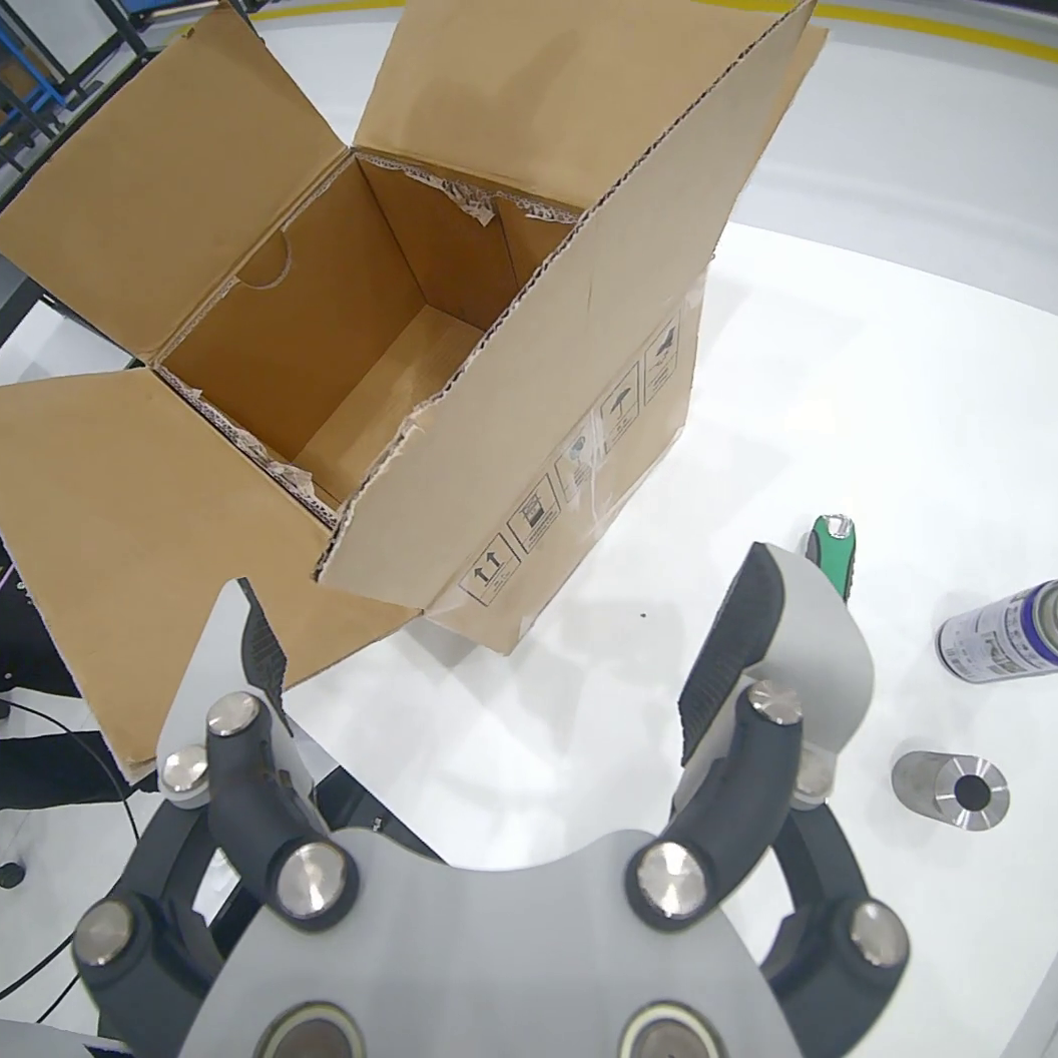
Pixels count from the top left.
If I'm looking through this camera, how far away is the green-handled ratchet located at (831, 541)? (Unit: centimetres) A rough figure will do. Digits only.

31

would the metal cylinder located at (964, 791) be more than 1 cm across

Yes

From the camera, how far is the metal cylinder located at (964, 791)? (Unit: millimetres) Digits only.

236

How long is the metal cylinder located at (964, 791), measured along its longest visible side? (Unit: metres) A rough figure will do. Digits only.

0.06

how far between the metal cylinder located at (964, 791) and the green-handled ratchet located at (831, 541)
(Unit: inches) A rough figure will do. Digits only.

6

